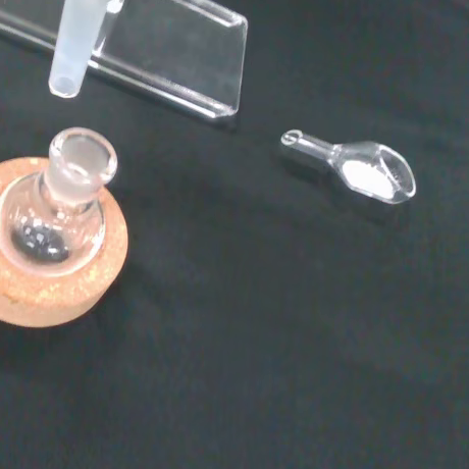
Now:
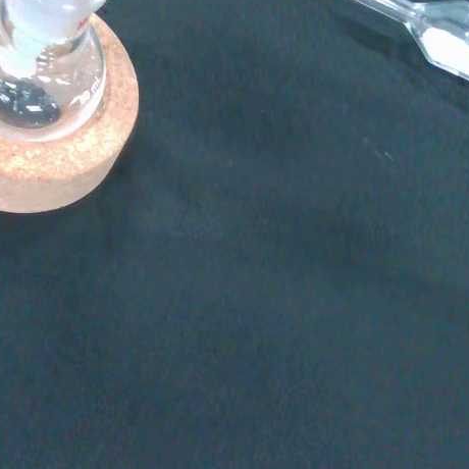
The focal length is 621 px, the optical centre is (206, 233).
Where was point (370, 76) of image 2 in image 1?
[303, 202]
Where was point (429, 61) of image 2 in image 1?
[349, 187]
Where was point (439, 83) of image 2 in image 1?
[358, 203]
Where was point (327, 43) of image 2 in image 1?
[269, 177]
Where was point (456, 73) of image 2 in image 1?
[370, 195]
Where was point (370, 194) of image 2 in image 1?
[306, 295]
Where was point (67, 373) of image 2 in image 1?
[78, 449]
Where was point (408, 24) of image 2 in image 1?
[330, 161]
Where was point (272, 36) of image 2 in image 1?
[226, 175]
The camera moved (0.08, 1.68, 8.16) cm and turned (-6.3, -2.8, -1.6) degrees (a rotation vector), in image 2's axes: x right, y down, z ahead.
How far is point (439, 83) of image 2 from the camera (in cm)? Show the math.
In image 1: (358, 203)
Lens distortion: small
Without the rotation = (358, 203) rotated by (6.3, 2.8, 1.6) degrees = (394, 138)
Shift in y = 138 - 83 = 55 px
Pixels from centre = 138 - 233 = -95 px
Depth = (focal length * move down - pixels from centre * move ahead) / shift = (621 * 1.68 - (-95) * 8.16) / 55 = (1043.28 - (-775.2)) / 55 = 1818.48 / 55 = 33.1 cm
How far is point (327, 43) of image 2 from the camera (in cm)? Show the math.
In image 1: (269, 177)
Lens distortion: small
Without the rotation = (269, 177) rotated by (6.3, 2.8, 1.6) degrees = (304, 109)
Shift in y = 109 - 43 = 66 px
Pixels from centre = 109 - 233 = -124 px
Depth = (focal length * move down - pixels from centre * move ahead) / shift = (621 * 1.68 - (-124) * 8.16) / 66 = (1043.28 - (-1011.84)) / 66 = 2055.12 / 66 = 31.1 cm
